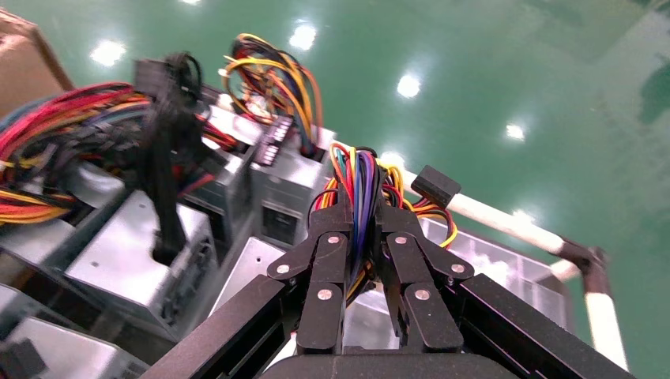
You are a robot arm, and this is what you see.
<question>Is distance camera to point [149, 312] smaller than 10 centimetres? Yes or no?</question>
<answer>No</answer>
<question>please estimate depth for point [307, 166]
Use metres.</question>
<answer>Maybe 0.349 metres.</answer>
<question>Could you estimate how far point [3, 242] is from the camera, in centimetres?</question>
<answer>Maybe 24.4 centimetres.</answer>
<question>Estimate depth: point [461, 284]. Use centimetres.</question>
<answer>Its depth is about 9.7 centimetres.</answer>
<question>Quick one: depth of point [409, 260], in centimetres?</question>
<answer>Around 10.3 centimetres.</answer>
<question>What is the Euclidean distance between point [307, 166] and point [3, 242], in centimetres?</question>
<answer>About 24.2 centimetres apart.</answer>
